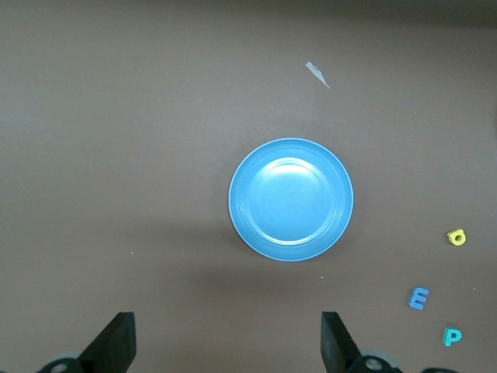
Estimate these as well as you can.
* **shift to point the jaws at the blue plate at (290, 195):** 0.078 meters to the right and 0.037 meters up
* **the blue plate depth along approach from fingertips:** 0.361 meters
